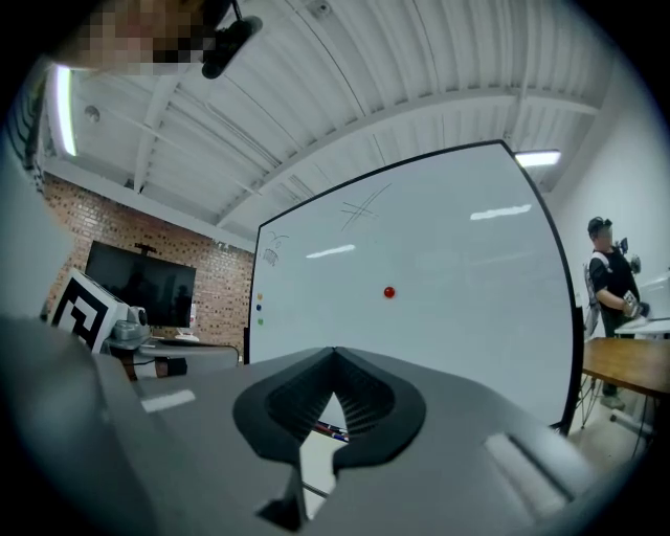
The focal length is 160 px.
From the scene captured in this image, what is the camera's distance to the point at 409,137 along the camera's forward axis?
146.8 centimetres

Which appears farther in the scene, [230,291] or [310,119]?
[230,291]

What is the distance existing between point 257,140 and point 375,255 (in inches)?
74.11

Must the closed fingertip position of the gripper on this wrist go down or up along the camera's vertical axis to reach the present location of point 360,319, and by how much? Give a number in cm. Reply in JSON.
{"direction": "down", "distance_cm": 10.2}

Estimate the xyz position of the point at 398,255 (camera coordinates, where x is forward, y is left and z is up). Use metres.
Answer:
(0.435, -0.178, 0.030)

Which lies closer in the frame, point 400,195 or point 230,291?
point 400,195

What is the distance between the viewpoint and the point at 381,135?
1.46 m

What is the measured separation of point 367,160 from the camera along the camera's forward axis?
1.78 metres

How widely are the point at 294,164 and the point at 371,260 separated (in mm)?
1644

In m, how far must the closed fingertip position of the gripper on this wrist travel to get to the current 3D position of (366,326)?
0.35

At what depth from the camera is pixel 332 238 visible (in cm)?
57.0

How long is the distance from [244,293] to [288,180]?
2023mm

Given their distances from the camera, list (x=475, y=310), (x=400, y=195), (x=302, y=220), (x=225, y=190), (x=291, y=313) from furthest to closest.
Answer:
(x=225, y=190), (x=302, y=220), (x=291, y=313), (x=400, y=195), (x=475, y=310)

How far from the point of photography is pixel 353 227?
1.758ft

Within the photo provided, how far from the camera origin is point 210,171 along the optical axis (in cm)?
151.9

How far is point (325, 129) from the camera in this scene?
1359mm

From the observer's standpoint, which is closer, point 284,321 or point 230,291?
point 284,321

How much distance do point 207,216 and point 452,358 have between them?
3.27 meters

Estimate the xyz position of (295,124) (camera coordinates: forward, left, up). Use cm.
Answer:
(126.0, 41.0, 144.6)

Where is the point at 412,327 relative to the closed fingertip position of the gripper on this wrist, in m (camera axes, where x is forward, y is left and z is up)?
(0.261, -0.204, -0.103)

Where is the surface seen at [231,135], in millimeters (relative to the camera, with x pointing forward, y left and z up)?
(1214, 1111, 1396)

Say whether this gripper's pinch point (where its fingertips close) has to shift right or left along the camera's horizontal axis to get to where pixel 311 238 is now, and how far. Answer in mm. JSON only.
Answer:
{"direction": "left", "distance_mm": 92}

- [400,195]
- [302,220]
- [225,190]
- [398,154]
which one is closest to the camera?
[400,195]

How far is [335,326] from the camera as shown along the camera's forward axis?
0.47 meters

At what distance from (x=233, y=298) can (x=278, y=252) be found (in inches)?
91.03

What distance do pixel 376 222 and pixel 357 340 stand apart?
14.60 inches

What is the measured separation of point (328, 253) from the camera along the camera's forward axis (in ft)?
1.84
